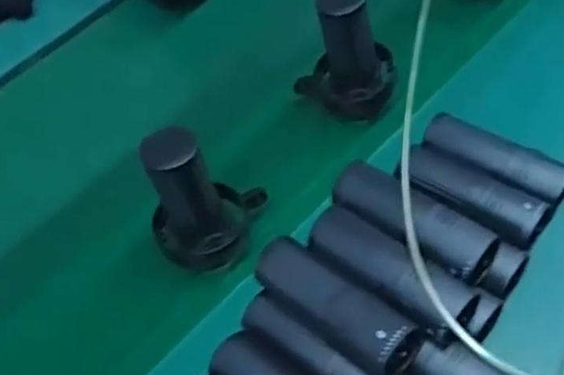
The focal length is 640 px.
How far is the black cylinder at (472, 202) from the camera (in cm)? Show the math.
Opposite edges: (411, 164), (542, 230)
Physical size ≈ 15.4 cm
Apparent size = √((542 - 411)² + (230 - 164)²) = 147 px
Distance from the camera = focal length × physical size / apparent size = 640 × 15.4 / 147 = 67.0 cm
